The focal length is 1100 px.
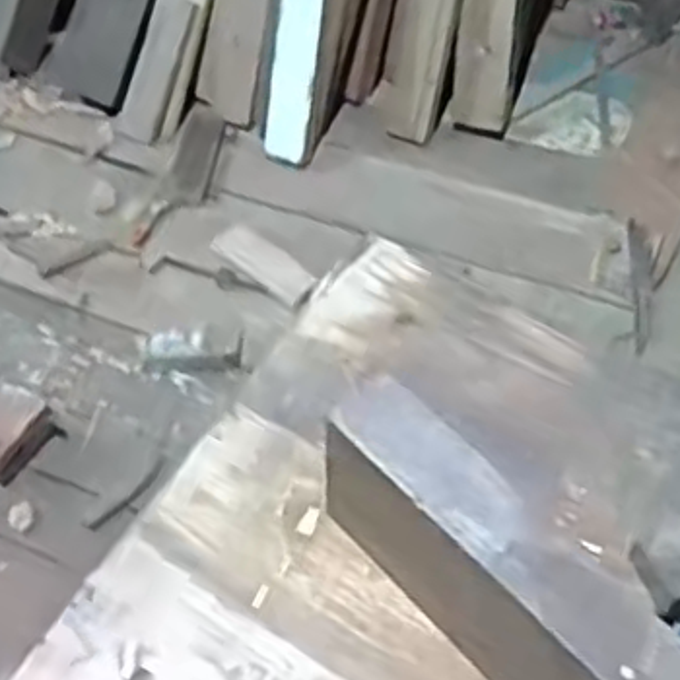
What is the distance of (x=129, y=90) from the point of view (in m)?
2.067

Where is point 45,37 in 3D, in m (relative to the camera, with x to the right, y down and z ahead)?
(-0.595, -0.609, 2.169)

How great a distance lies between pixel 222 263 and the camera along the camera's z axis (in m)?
1.833

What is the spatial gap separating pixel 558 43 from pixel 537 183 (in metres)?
0.313

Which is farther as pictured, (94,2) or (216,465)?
(94,2)

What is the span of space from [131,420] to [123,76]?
0.752 m

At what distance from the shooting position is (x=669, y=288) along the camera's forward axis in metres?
1.779

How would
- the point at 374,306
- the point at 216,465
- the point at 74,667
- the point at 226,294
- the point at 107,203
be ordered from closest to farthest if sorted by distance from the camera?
the point at 74,667
the point at 216,465
the point at 374,306
the point at 226,294
the point at 107,203

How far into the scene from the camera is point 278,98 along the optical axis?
1.968m

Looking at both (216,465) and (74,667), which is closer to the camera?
(74,667)

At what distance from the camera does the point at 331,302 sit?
745 mm

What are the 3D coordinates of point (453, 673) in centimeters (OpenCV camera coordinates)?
(6.2, 17.8, 61.7)

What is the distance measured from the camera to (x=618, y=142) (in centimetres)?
200.1

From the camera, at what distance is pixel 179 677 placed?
0.611 metres

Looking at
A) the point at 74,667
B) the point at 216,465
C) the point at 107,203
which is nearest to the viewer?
the point at 74,667

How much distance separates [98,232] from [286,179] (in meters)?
0.347

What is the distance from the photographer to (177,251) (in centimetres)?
188.5

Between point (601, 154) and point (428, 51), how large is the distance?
372 millimetres

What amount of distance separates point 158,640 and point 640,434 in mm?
314

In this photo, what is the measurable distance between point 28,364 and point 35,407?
0.313 feet

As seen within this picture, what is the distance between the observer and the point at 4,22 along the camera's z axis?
2.132 metres

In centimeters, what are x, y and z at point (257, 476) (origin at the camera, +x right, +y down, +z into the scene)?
(-4.9, 8.1, 67.4)

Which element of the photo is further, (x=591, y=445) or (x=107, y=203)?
(x=107, y=203)
